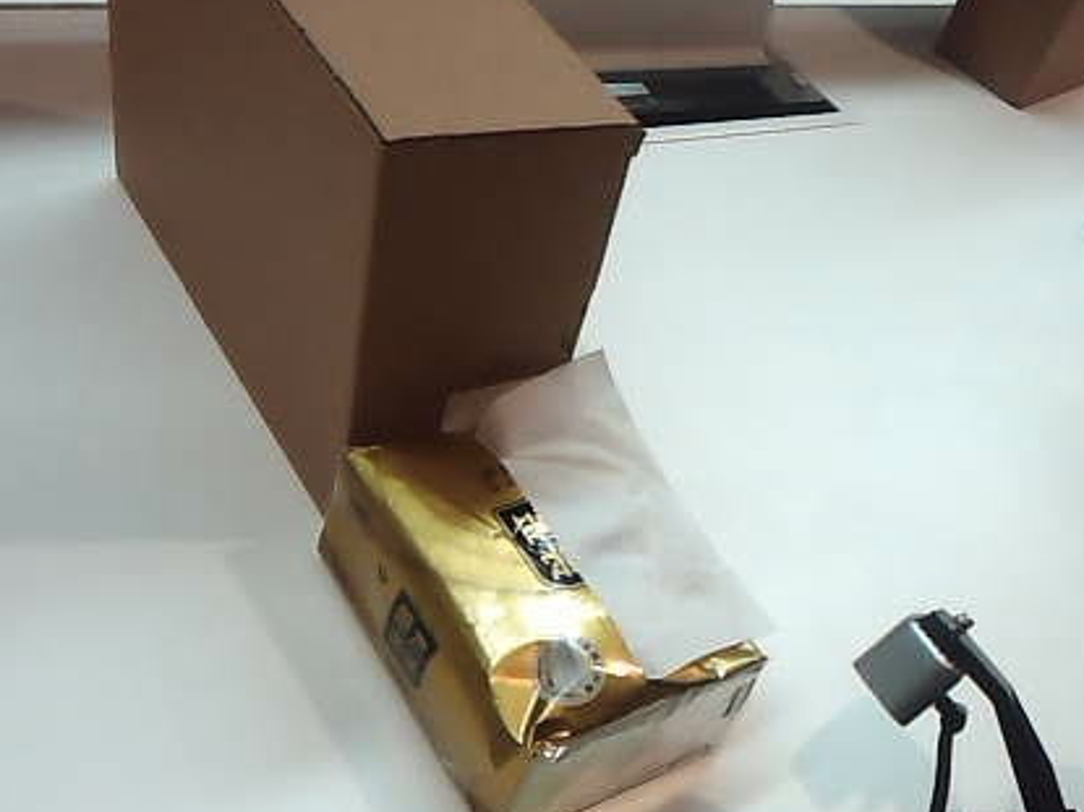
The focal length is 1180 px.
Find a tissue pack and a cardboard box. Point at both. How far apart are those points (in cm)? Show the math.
Tissue pack: pixel (544, 716), depth ≈ 36.1 cm
Cardboard box: pixel (369, 155), depth ≈ 34.0 cm
Difference in the image plane ≈ 17.1 cm
Depth difference = 36.1 − 34.0 = 2.1 cm
Straight-line distance = √(difference in the image plane² + depth difference²) = √(17.1² + 2.1²) = 17.2 cm
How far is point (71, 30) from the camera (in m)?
0.622
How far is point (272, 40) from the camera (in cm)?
37.2
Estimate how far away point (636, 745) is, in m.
0.392
